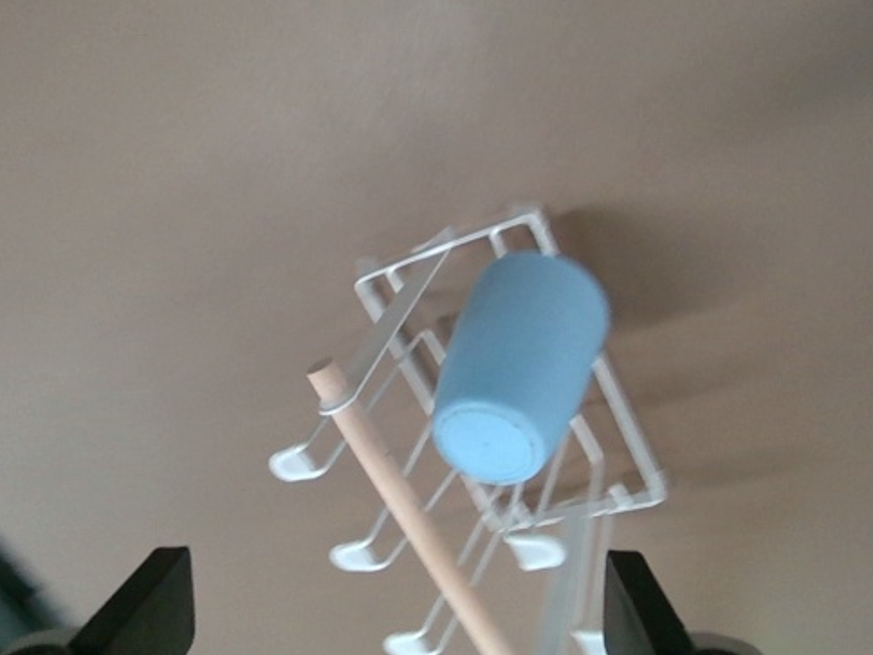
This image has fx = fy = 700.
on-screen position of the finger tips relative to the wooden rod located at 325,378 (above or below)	below
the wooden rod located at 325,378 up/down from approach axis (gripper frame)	2.8 cm up
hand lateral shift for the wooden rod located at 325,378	4.0 cm left
